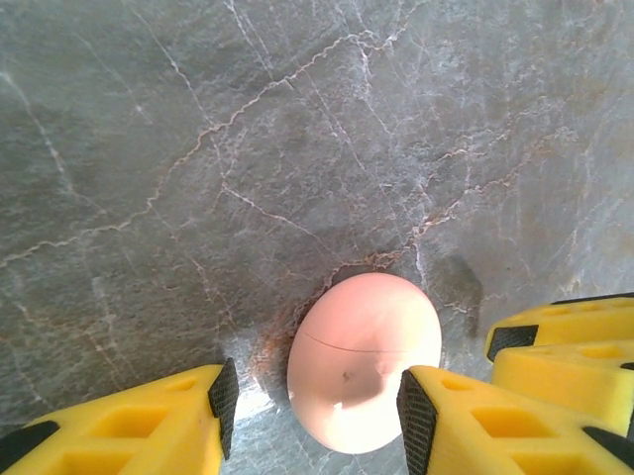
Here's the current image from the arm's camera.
distance camera to the spot at pixel (132,127):
7.5 cm.
distance between the spot at pixel (462,431) and the spot at pixel (499,152):
12.7 cm.
lens-to-spot at pixel (499,152) distance:
15.7 cm.
the spot at pixel (372,88) depth from viewpoint:
11.1 cm.
Euclidean distance the spot at pixel (514,344) to the spot at pixel (153,112):
15.0 cm.
